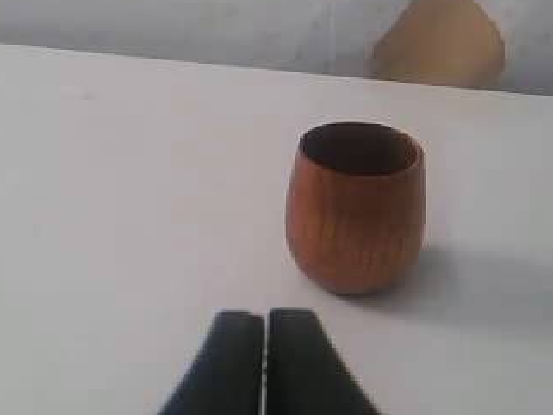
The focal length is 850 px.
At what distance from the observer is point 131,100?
684mm

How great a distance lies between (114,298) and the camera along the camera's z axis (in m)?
0.458

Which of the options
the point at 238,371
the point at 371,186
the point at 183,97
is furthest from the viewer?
the point at 183,97

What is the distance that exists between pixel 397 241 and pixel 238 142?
0.218 meters

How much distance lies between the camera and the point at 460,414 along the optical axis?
39.8cm

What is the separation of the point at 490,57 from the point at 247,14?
219 mm

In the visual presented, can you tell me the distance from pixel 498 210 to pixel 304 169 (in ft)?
0.595

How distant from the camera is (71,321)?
1.439 ft

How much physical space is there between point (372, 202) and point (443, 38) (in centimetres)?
36.4

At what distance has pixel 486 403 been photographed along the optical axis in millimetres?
405

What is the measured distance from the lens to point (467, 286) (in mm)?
483

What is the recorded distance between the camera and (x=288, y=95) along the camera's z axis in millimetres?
713

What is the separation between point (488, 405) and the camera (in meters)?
0.404

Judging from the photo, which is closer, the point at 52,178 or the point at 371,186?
the point at 371,186

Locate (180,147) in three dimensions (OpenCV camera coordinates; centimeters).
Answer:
(-7.1, -4.4, 61.5)

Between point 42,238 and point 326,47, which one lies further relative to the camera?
point 326,47

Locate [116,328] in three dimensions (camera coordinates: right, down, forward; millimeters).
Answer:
(-82, 61, 437)

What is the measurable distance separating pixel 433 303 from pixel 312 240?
78mm

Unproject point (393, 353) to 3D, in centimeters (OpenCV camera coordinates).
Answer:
(5.8, 7.2, 43.1)

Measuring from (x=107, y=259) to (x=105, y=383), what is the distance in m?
0.102

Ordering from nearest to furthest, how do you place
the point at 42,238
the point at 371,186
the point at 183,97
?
1. the point at 371,186
2. the point at 42,238
3. the point at 183,97

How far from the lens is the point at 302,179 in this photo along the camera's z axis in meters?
0.437

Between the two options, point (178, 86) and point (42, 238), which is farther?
point (178, 86)
